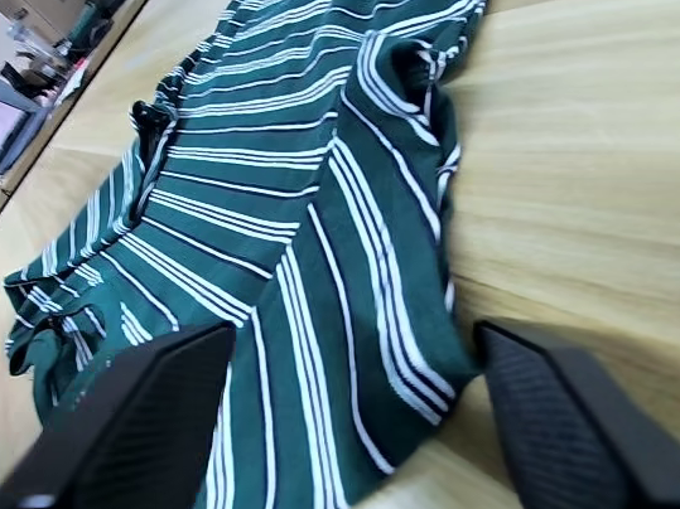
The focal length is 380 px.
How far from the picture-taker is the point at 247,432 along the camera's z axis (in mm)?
125

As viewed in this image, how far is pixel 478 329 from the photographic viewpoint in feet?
0.301

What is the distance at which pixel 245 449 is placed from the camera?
0.122 metres

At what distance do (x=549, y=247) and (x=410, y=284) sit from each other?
0.123 feet

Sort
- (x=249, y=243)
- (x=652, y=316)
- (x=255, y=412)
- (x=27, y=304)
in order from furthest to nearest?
(x=27, y=304) → (x=249, y=243) → (x=255, y=412) → (x=652, y=316)

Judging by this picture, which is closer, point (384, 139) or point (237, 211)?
point (384, 139)

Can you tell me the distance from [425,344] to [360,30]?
16.8cm

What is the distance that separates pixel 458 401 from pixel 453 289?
3.1 cm

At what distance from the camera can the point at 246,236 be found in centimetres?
18.1

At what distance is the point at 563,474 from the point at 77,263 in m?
0.347

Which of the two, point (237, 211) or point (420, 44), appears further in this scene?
point (237, 211)

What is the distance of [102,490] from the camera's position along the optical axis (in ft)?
0.174

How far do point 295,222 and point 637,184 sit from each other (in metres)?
0.111

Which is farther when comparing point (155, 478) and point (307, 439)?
point (307, 439)

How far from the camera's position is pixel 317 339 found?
12.3 centimetres

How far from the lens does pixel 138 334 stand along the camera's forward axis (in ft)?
0.654

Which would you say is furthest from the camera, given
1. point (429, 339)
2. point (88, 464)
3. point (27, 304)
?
point (27, 304)

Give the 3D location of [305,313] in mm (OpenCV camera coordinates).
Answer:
(-12, 20, 131)

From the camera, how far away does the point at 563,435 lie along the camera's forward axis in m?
0.058

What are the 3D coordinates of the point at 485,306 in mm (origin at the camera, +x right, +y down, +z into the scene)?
(38, 14, 99)

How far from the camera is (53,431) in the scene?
0.185 ft

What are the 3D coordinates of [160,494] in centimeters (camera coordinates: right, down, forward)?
(-3.2, 4.2, 6.5)

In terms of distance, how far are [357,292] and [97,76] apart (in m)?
0.793
